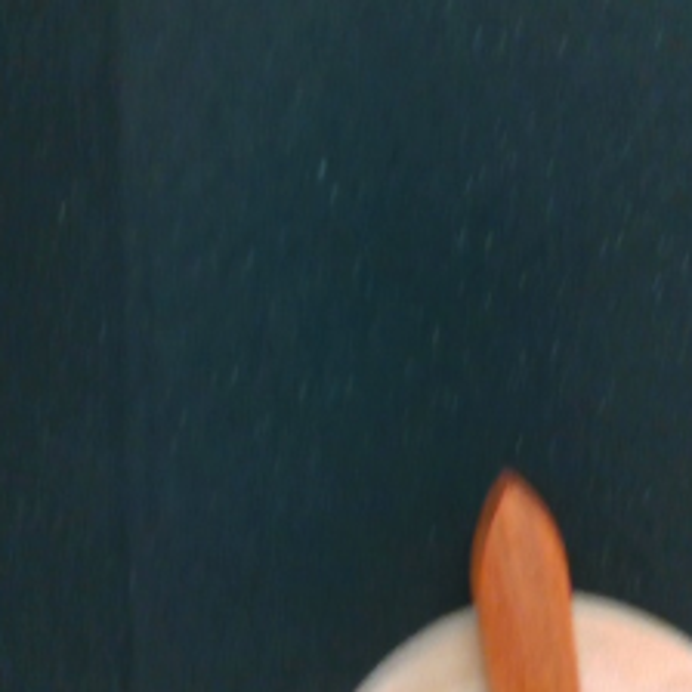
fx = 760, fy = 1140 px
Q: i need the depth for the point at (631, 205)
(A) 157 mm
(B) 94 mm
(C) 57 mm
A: A
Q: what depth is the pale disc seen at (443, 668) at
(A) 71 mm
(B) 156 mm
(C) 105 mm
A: B
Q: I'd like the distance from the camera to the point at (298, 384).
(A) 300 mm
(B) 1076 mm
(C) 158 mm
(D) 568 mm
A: C
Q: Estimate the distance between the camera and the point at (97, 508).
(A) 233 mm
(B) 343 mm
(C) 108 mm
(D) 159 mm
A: D
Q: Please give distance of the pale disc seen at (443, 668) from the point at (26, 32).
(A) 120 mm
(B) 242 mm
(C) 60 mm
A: A
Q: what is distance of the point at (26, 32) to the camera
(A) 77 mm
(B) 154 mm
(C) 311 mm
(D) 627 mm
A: B
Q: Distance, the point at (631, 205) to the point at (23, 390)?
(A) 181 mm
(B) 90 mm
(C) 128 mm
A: C
